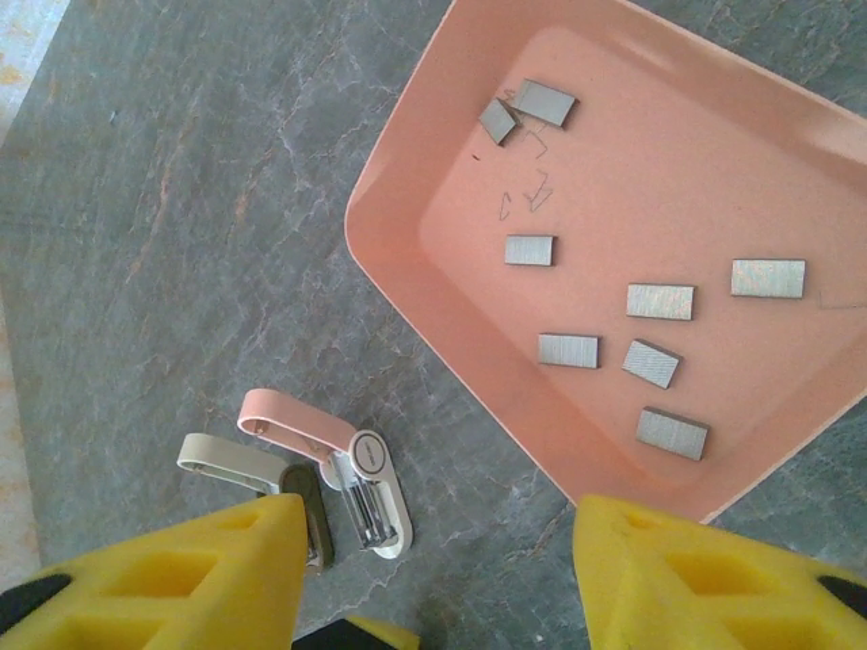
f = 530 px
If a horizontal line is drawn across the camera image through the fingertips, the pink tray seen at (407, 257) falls above it.
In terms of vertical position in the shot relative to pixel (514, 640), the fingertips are further up.
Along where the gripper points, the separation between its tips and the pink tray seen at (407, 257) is 16.9 cm.
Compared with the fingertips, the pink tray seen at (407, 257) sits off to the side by 1.6 cm to the left.
